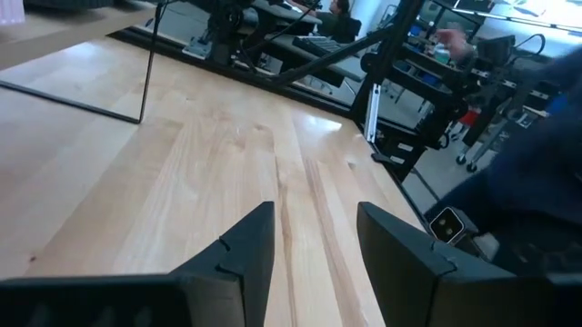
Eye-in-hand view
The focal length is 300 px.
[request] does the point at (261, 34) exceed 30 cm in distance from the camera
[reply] Yes.
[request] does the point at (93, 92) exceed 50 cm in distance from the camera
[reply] No.
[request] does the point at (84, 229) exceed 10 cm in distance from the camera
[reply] Yes.
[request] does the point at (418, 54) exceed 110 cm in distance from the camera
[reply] No.
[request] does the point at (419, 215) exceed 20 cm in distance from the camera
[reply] Yes.
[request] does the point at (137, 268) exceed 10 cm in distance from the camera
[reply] Yes.
